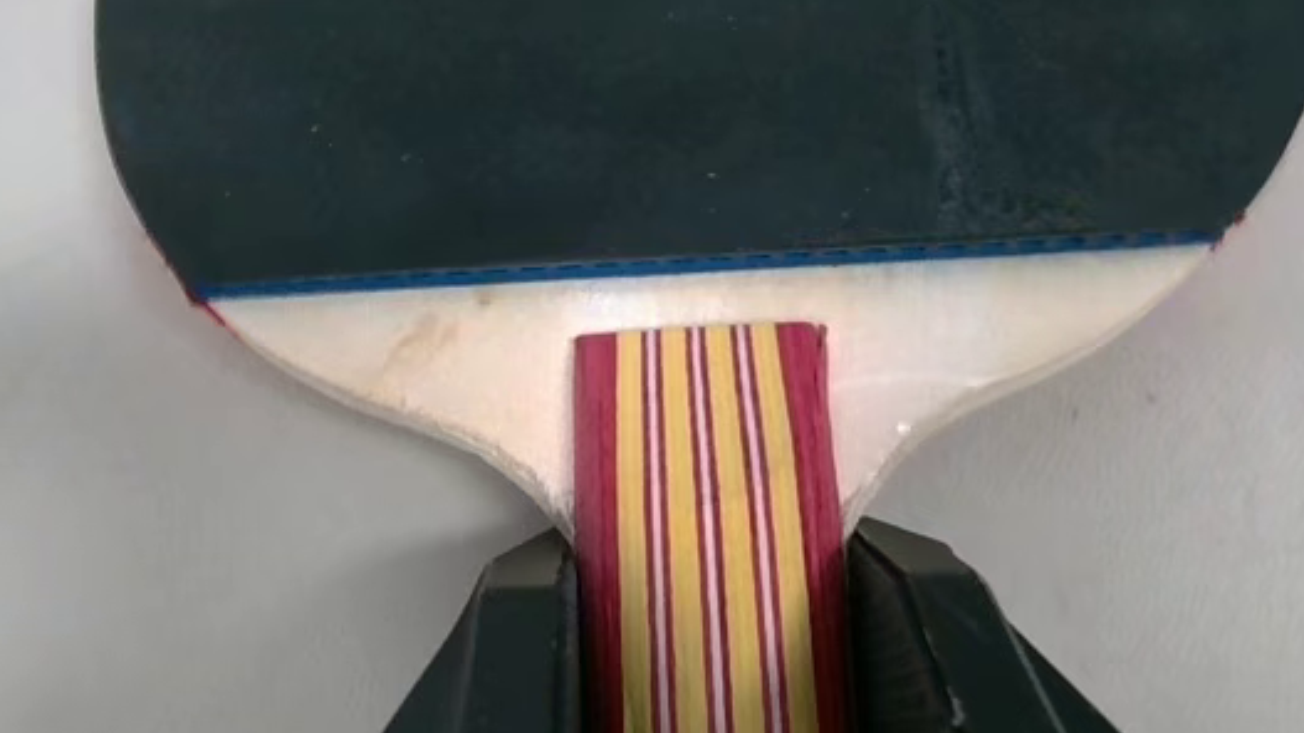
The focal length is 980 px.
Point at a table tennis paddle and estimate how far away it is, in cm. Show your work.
Pixel: (887, 132)
Endpoints: (159, 250), (1208, 250)
Apparent size = 1208 - 159 = 1049 px
Actual size ~ 11.2 cm
Depth = focal length * actual size / apparent size = 980 * 11.2 / 1049 = 10.5 cm
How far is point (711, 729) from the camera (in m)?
0.08
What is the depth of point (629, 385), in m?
0.09
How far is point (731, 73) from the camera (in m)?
0.11
